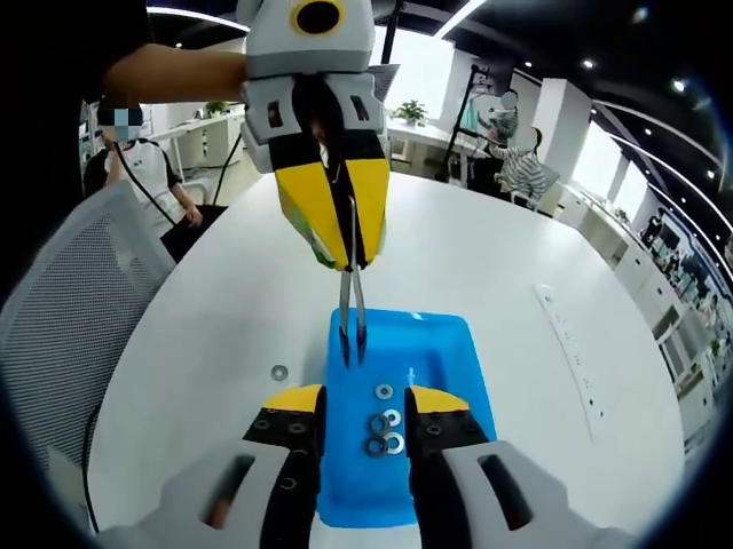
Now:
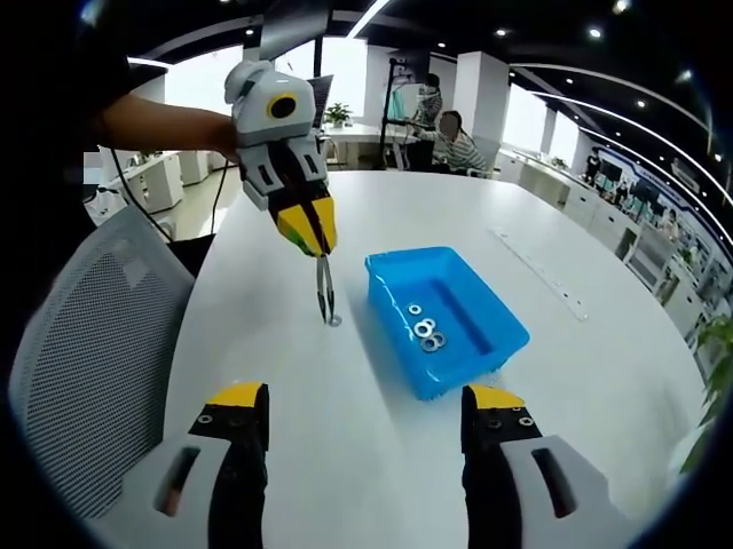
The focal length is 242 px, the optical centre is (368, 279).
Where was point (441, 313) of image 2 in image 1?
hidden
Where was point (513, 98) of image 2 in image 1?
[590, 136]
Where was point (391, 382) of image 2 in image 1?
hidden
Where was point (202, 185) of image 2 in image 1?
hidden
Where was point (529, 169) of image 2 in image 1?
[592, 215]
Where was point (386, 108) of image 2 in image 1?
[460, 115]
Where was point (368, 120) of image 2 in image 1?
[441, 124]
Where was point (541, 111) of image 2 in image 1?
[615, 156]
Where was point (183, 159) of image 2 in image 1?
hidden
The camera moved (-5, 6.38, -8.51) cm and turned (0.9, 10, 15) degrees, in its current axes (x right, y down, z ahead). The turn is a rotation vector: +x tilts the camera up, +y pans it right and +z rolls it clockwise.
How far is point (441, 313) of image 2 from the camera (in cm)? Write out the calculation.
Match in image 1: hidden, so can't triangulate
Estimated depth ≈ 28.6 cm
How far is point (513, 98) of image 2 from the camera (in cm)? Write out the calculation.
Match in image 1: (590, 136)
Lens distortion: too large to triangulate
Estimated depth ≈ 304.0 cm
